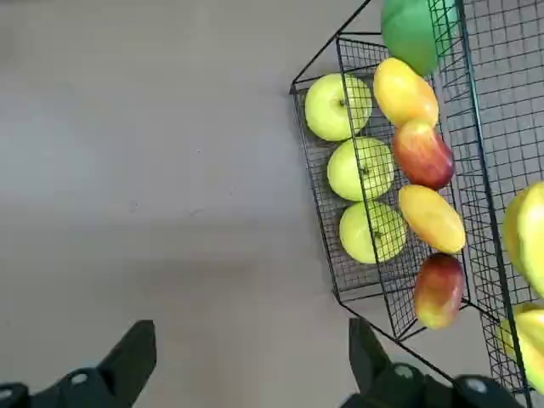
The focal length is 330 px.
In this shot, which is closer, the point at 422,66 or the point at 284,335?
the point at 422,66

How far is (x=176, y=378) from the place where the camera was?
65.4cm

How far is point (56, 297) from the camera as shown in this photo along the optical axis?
2.104 ft

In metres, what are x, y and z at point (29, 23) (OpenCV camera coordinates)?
(-0.451, -0.337, 0.606)

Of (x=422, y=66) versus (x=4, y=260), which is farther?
(x=4, y=260)

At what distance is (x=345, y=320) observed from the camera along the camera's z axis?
2.132ft

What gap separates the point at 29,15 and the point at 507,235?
0.816 metres

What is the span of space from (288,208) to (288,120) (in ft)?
0.550

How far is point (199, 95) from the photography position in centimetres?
61.8

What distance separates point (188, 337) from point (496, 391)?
0.642 meters

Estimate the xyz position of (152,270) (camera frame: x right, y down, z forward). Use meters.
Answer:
(-0.235, 0.127, 0.639)

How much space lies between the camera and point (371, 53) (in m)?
0.606

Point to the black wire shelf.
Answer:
[320, 59]

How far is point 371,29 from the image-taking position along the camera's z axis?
60.9 cm

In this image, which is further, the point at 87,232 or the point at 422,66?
the point at 87,232

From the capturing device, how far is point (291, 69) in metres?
0.616

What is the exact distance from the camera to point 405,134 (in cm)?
41.4

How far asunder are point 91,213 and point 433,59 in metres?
0.623
